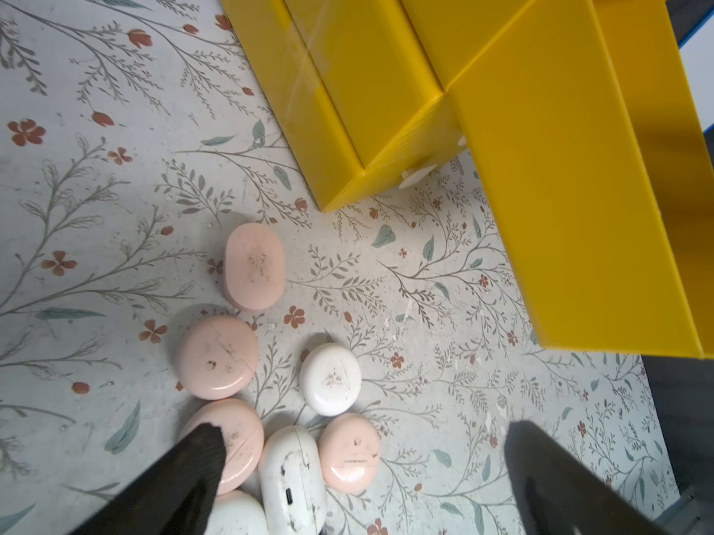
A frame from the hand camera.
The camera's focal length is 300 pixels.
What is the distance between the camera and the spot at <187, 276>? around 8.3 inches
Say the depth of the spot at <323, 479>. around 8.2 inches
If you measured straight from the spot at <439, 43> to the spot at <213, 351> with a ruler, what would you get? around 7.9 inches
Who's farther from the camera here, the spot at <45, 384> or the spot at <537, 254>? the spot at <45, 384>
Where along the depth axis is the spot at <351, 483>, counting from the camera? around 8.4 inches
